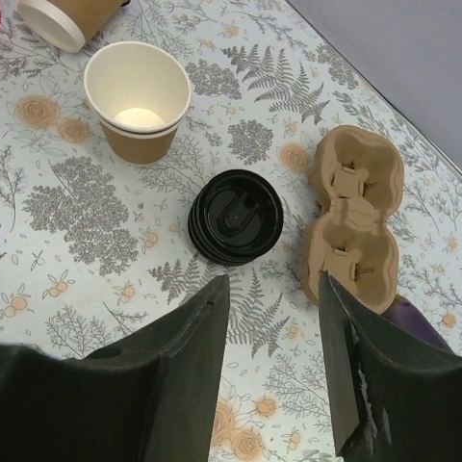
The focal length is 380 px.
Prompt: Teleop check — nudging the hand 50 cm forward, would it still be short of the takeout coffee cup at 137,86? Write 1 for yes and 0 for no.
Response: 0

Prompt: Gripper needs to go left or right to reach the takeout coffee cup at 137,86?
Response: The takeout coffee cup at 137,86? left.

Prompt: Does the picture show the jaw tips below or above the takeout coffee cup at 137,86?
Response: In the picture, the jaw tips are below the takeout coffee cup at 137,86.

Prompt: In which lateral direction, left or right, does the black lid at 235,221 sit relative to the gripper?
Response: That's left.

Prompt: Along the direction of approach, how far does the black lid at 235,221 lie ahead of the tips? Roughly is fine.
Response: Something like 0.18 m.

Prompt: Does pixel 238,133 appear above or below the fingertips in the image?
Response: Pixel 238,133 appears above the fingertips in the image.

